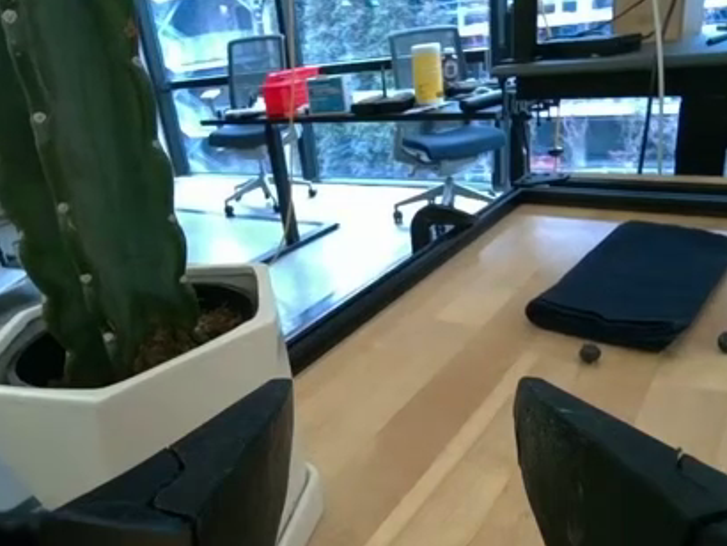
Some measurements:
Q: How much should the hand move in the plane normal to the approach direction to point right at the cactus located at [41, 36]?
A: left by 117 mm / up by 76 mm
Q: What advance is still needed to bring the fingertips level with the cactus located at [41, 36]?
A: 115 mm
